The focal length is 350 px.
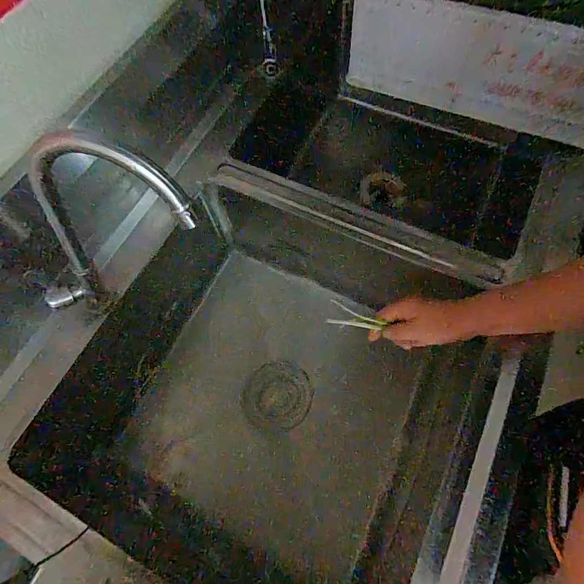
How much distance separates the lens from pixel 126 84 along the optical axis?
1.576ft

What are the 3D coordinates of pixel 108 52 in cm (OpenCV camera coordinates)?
(-23.0, -30.0, 44.5)

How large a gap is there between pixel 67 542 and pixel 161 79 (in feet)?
1.858

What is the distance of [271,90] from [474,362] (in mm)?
458

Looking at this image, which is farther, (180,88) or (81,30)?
(180,88)

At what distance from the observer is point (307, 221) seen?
527 millimetres

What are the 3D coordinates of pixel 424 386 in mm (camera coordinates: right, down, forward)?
(171, 123, 458)

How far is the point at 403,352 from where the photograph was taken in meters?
0.476

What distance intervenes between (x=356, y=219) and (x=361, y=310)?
5.24 inches

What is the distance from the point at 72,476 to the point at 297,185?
48.2 cm

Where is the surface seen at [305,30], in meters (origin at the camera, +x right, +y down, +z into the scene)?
(0.015, -0.299, 0.406)

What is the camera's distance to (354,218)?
0.518m

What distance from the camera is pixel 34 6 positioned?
38.0 cm

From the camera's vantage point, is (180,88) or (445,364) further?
(180,88)

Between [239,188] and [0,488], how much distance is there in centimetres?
47.8

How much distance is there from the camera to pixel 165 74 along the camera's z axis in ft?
1.576

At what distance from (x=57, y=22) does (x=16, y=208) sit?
8.62 inches

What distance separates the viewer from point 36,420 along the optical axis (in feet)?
1.400

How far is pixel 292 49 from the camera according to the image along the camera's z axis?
0.439 m

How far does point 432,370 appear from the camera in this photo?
1.499 ft
